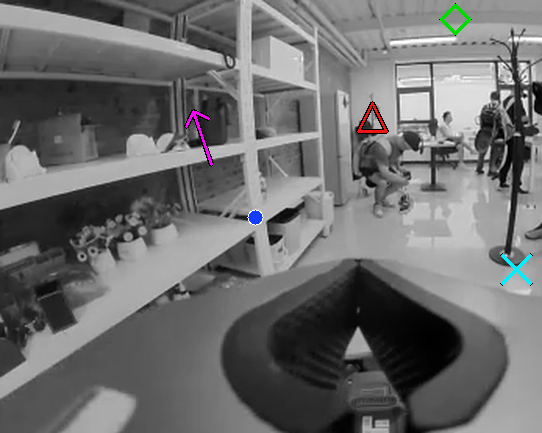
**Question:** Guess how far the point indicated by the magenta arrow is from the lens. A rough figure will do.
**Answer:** The point indicated by the magenta arrow sits about 5 ft away.

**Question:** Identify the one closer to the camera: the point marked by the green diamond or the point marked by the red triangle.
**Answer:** That's the point marked by the green diamond.

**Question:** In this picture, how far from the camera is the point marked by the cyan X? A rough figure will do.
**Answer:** Somewhere near 3 ft.

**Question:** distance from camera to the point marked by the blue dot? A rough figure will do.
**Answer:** The camera is 4 ft from the point marked by the blue dot.

